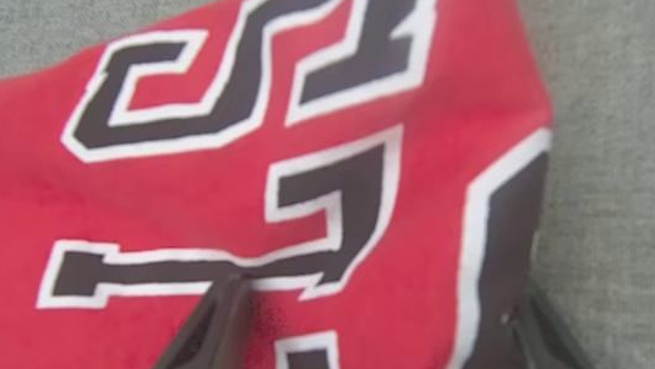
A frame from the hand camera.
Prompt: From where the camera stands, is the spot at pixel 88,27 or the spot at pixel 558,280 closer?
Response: The spot at pixel 558,280.

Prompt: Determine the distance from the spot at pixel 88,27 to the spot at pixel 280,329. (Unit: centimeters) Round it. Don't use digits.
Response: Nine centimetres.

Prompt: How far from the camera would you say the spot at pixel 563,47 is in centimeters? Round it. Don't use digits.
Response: Nine centimetres.

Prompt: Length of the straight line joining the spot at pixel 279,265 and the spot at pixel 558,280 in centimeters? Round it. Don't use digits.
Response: Four centimetres.

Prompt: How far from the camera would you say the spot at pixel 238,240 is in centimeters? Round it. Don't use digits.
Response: Nine centimetres.

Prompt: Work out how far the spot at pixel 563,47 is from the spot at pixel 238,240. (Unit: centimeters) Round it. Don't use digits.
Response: Six centimetres.

